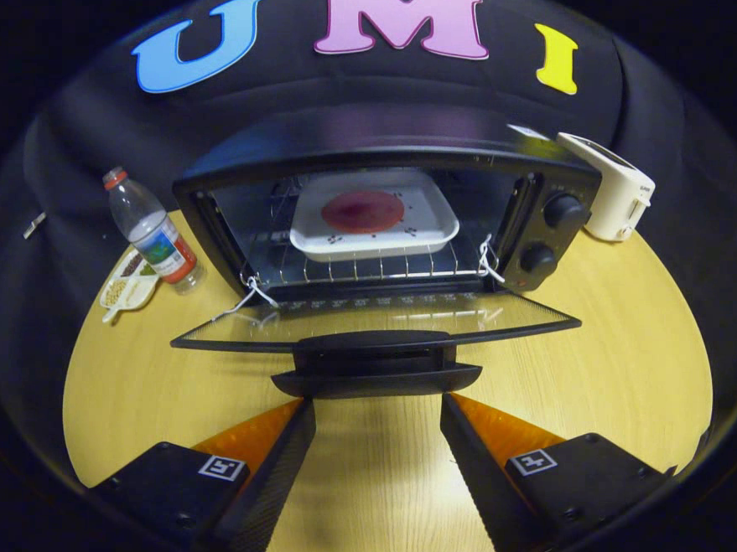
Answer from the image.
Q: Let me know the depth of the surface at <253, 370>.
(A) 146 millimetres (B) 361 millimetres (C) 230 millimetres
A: (C) 230 millimetres
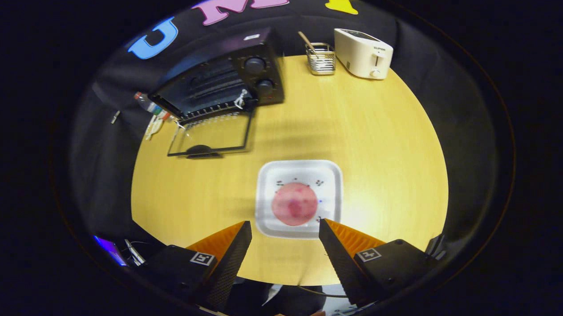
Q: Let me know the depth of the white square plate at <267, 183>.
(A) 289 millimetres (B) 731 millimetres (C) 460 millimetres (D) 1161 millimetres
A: (A) 289 millimetres
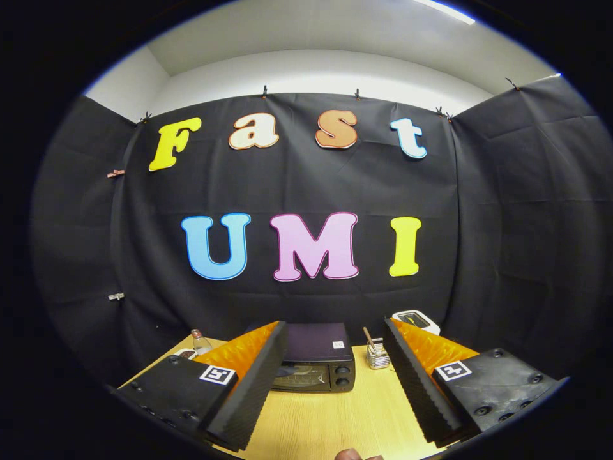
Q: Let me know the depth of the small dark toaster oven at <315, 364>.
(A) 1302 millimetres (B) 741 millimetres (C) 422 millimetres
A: (C) 422 millimetres
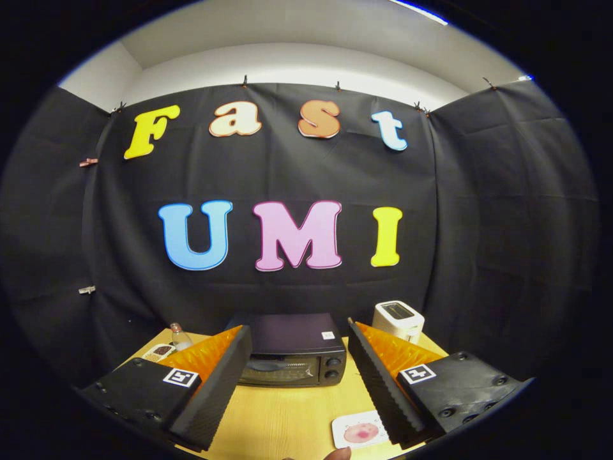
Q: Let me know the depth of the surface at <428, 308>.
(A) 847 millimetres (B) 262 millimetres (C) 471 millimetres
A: (A) 847 millimetres
